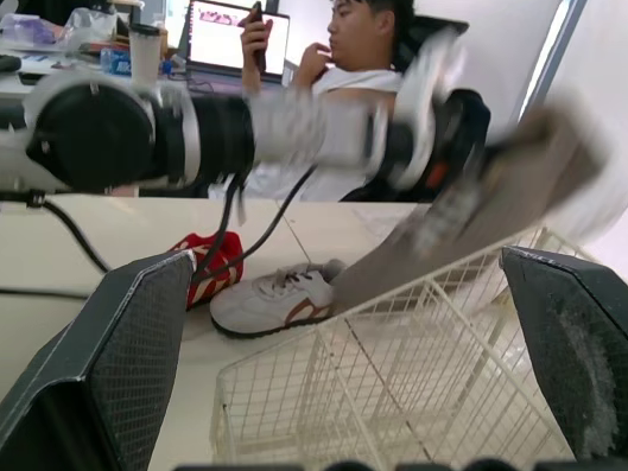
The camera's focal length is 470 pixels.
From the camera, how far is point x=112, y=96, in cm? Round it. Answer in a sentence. Point x=112, y=96 has a depth from the camera of 27 cm.
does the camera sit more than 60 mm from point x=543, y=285 yes
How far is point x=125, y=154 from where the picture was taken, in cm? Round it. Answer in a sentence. Looking through the camera, point x=125, y=154 is about 28 cm away.
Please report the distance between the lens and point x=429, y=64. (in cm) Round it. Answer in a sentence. The camera is separated from point x=429, y=64 by 38 cm.
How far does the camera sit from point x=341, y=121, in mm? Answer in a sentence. Point x=341, y=121 has a depth from the camera of 356 mm.
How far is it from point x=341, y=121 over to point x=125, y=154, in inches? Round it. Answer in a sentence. A straight line from point x=341, y=121 to point x=125, y=154 would be 6 in long.
